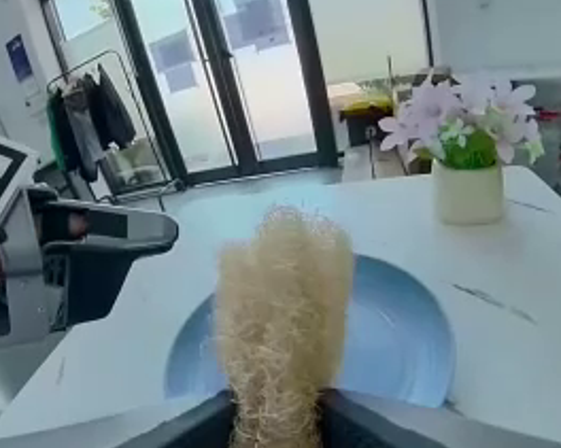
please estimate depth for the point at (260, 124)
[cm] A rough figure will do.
Its depth is about 287 cm.
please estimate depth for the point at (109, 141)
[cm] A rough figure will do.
Its depth is about 274 cm.
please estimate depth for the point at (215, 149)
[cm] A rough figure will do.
Its depth is about 309 cm.
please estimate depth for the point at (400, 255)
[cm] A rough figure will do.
Its depth is about 38 cm.
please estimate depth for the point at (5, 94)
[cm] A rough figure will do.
Its depth is about 286 cm.
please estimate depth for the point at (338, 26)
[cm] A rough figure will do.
Its depth is about 233 cm.
